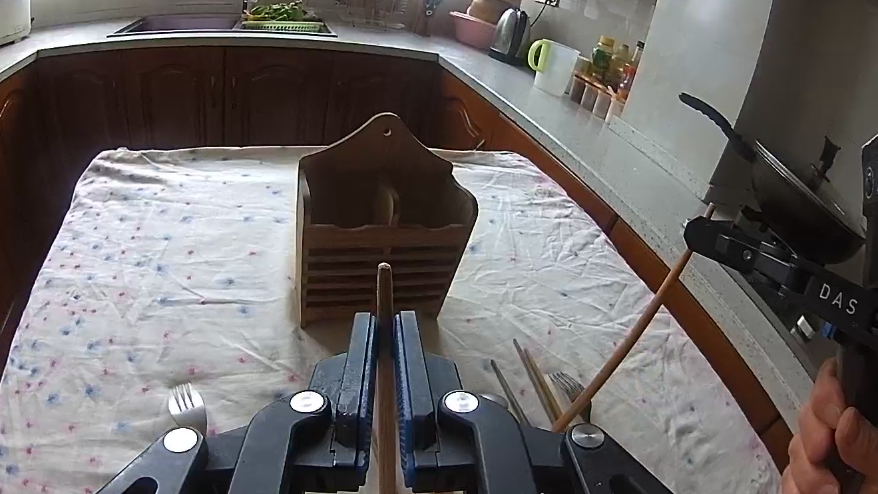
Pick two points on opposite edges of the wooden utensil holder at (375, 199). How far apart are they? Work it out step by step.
Physical size ≈ 15.2 cm
Opposite edges: (296, 223), (476, 209)
Size in the image = √((476 − 296)² + (223 − 209)²) = 181 px
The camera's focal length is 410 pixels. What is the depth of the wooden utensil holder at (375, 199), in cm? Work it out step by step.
Distance from the camera = focal length × physical size / size in the image = 410 × 15.2 / 181 = 34.4 cm
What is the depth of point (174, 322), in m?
0.342
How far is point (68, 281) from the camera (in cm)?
34.3
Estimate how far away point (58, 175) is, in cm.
120.4
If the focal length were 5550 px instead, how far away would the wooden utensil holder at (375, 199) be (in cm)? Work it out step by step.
Distance from the camera = focal length × physical size / size in the image = 5550 × 15.2 / 181 = 466.1 cm
